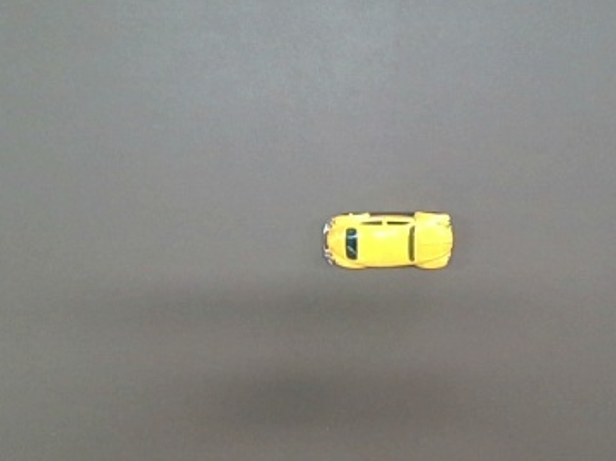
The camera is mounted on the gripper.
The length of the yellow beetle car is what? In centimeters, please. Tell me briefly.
10.8 cm or so.
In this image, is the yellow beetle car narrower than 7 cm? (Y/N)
Y.
